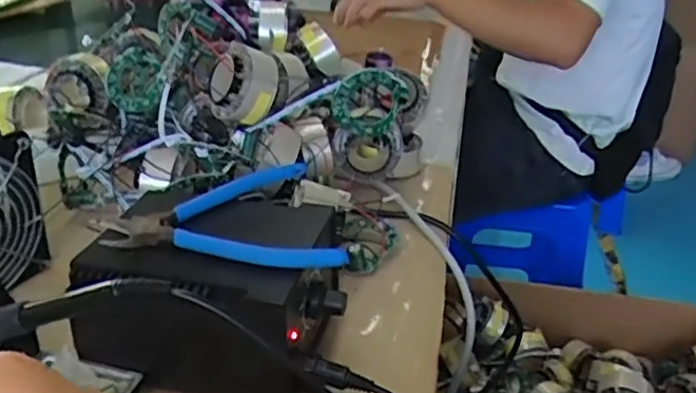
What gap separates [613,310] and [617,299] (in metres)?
0.023

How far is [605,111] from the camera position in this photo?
44.24 inches

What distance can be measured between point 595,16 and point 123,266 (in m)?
0.737

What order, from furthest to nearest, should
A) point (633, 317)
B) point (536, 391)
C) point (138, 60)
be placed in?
point (633, 317) > point (536, 391) > point (138, 60)

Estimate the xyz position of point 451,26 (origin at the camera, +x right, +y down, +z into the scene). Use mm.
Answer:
(150, -244, 949)

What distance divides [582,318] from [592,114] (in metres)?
0.341

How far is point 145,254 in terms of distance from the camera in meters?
0.395

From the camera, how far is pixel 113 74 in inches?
26.04

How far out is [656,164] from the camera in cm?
231.2

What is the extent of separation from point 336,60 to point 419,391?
1.384 feet

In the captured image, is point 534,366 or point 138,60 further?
point 534,366

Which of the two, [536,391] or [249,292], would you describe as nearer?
[249,292]

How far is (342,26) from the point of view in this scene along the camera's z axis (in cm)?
90.6

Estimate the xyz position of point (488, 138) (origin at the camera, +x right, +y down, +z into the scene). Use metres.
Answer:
(0.258, -0.105, 1.207)

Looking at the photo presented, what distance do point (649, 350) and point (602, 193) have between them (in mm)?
313

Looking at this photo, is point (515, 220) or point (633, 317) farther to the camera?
point (515, 220)

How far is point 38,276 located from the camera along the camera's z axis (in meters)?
0.510

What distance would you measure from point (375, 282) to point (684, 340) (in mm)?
786

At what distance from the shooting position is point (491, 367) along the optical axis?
97.2 cm

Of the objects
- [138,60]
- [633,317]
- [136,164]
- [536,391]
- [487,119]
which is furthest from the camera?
[487,119]

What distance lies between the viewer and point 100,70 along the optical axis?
682 mm

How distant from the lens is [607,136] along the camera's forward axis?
1157mm

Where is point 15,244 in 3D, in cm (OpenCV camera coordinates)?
(-24.4, 3.5, 48.3)
